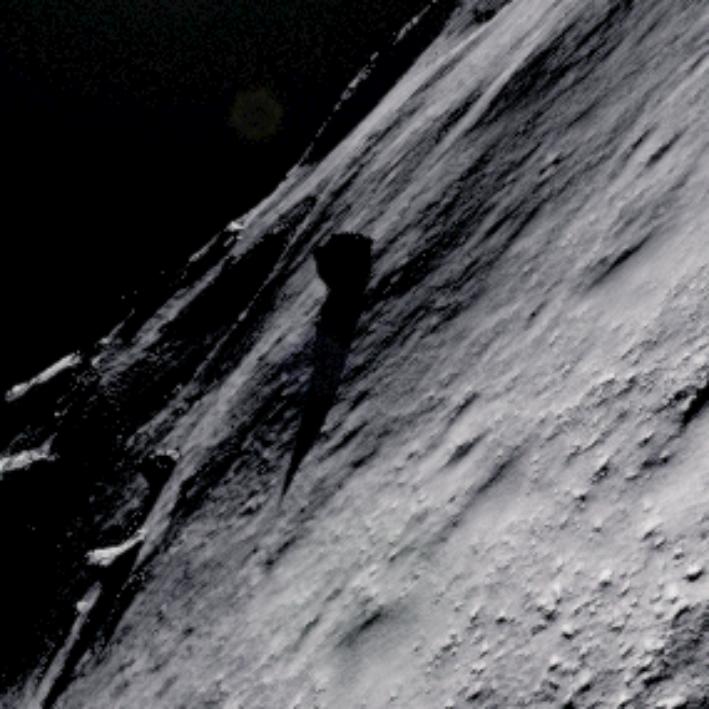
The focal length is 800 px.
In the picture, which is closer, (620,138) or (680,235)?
(680,235)

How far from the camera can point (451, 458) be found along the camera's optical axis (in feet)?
27.5

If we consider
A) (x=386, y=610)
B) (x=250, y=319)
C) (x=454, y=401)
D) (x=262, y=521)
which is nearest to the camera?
(x=386, y=610)

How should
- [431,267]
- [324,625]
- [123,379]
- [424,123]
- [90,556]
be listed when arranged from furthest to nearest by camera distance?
[123,379]
[424,123]
[90,556]
[431,267]
[324,625]

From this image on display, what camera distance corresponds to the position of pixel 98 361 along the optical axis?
5630 centimetres

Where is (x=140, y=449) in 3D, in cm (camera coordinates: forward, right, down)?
(3410, -916, 377)

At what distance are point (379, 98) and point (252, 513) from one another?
44.3 meters

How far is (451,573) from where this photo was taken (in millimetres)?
6552

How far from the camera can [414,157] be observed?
923 inches

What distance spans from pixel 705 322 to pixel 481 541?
2304 mm

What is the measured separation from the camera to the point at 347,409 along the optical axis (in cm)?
1335

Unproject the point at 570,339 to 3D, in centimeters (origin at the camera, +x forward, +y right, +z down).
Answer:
(786, 202, -21)

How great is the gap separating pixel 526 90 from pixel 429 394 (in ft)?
31.1

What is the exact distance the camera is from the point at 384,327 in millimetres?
14791

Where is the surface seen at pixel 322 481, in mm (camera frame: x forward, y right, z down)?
(11904, -519, 1718)

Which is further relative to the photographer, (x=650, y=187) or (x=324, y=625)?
(x=650, y=187)

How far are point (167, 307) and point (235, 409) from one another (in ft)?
110

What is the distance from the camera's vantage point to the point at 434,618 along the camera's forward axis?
20.6 feet

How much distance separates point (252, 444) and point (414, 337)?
6.10 m

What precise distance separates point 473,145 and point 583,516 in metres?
13.8

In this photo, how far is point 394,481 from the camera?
9475mm

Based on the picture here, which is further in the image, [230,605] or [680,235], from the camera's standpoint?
[230,605]

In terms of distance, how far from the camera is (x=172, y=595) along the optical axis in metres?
14.8
